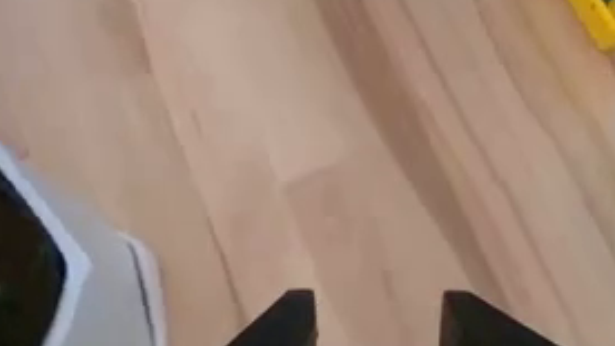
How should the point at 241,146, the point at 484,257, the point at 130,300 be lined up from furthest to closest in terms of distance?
the point at 241,146
the point at 484,257
the point at 130,300

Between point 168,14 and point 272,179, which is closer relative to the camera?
point 272,179

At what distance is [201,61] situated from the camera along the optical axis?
0.46 m

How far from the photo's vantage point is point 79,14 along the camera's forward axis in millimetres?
481

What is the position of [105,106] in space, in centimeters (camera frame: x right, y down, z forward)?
(-12.7, -4.2, 46.1)

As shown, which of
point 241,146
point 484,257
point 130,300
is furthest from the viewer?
point 241,146

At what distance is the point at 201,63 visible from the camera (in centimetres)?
46.0

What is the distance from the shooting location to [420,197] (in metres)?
0.42

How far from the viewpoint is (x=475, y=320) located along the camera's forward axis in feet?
0.31

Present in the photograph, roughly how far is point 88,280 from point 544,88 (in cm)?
28.3

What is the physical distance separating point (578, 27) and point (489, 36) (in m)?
0.05

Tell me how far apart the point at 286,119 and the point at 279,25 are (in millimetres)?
63

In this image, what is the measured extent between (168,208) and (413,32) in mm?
184

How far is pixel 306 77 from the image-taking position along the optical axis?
449mm

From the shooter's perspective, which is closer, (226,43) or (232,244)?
(232,244)

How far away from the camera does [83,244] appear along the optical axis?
0.997 feet

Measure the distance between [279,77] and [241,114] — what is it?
3.3 cm

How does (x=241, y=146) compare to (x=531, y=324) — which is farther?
(x=241, y=146)

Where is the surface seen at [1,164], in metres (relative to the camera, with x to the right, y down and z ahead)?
(-0.130, -0.004, 0.308)

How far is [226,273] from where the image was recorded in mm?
421

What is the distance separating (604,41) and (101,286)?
29.7 cm

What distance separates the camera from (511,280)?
1.314 ft

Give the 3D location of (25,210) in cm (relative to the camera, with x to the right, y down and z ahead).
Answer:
(-12.3, 1.7, 31.7)
